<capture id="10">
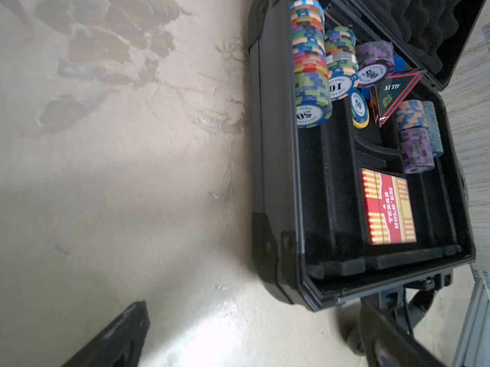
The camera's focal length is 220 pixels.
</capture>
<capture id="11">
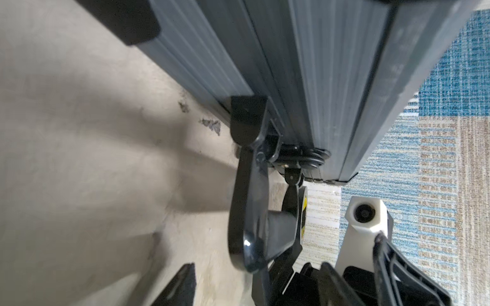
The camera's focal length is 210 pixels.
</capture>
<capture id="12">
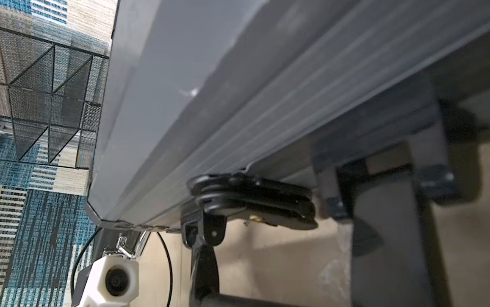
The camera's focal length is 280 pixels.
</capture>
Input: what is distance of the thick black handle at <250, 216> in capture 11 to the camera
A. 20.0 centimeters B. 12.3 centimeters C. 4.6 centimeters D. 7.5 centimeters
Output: D
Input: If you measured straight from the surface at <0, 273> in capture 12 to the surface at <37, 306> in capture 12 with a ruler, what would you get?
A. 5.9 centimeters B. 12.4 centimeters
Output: B
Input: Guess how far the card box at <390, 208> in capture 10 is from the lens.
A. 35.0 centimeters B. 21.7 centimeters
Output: B
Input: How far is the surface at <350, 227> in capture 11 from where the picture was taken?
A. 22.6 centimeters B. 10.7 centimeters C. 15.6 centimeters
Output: A
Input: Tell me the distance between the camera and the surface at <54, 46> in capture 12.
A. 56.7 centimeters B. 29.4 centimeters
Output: A
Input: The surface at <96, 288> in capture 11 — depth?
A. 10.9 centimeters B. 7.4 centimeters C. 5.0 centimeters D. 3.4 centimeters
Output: B
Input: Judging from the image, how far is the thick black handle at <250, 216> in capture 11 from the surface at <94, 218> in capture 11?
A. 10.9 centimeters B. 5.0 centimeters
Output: B
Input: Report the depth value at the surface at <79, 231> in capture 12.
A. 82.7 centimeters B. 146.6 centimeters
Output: A
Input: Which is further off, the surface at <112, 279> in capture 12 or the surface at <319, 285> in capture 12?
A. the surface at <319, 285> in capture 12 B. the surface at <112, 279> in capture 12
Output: B
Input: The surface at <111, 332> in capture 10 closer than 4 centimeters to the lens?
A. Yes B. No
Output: B
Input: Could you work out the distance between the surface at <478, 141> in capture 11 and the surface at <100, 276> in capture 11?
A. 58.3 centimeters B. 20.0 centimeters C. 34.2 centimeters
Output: A
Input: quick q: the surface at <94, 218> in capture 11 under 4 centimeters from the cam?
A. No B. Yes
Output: A
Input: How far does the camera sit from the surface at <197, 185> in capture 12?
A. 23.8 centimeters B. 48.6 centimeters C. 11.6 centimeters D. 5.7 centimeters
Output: C
